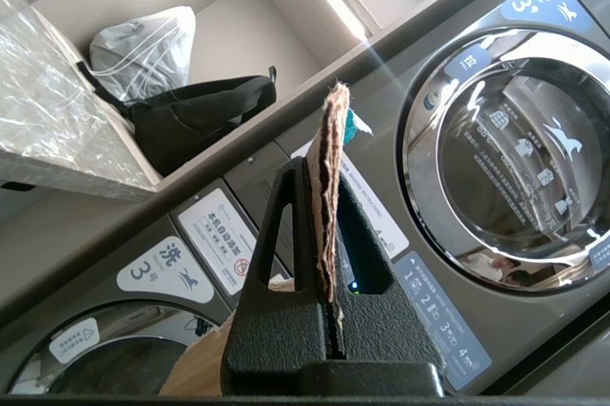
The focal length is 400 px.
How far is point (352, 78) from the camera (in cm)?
76.9
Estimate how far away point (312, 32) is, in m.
0.97
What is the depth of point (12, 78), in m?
0.52
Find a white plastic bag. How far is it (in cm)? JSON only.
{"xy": [140, 50], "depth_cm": 99.3}
